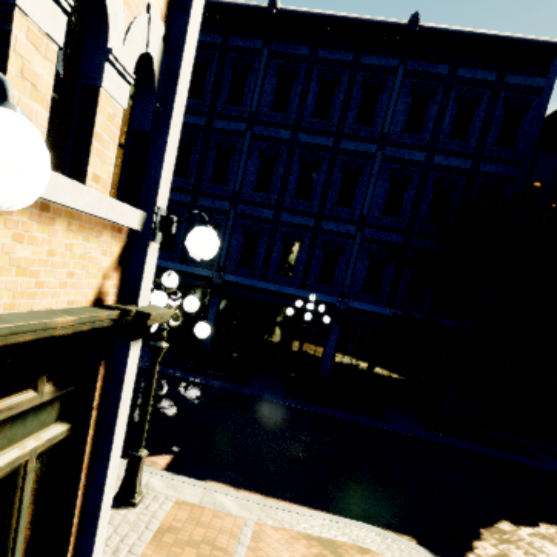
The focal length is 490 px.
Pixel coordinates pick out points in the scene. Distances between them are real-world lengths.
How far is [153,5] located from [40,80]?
66.7 inches

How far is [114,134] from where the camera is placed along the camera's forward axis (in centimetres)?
373

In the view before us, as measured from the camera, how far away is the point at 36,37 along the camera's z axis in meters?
2.62

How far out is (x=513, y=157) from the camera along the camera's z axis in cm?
1983

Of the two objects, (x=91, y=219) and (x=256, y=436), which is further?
(x=256, y=436)

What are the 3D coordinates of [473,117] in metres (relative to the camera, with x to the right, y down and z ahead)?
(6.75, -5.51, 19.92)

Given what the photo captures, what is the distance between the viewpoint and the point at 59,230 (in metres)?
3.12

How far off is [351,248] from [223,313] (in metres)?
5.60

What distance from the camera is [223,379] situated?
17.7m

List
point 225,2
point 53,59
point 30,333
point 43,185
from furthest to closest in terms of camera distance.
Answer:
point 225,2, point 53,59, point 30,333, point 43,185

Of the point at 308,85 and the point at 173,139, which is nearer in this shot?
the point at 173,139

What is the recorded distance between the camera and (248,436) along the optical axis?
40.3 ft

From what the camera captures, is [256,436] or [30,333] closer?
[30,333]

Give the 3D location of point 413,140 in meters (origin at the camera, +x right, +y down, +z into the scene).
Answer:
(4.75, -4.85, 20.04)

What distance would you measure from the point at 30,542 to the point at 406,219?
18025 mm

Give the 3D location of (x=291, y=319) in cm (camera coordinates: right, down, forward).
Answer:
(41, 175, 1997)

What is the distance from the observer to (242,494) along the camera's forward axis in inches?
332

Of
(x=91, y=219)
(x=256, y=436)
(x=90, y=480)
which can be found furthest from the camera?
(x=256, y=436)

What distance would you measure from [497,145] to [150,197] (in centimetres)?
1817

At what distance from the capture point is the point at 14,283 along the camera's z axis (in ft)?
8.88

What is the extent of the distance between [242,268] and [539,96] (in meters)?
11.9

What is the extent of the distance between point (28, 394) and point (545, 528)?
11.8 m

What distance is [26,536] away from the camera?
3.86 metres
